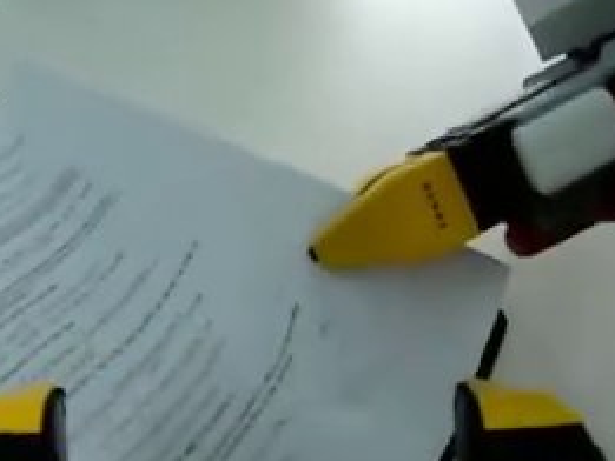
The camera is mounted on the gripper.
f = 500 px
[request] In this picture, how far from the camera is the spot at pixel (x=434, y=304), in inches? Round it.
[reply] 8in
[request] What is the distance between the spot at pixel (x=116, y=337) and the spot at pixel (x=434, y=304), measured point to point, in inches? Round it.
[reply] 5in
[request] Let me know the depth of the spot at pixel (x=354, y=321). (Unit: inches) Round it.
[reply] 8in
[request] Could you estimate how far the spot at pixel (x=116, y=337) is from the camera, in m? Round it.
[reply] 0.18m
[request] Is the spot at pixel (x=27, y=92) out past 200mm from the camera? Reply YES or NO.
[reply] YES
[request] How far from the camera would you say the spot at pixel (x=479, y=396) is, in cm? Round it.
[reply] 11cm
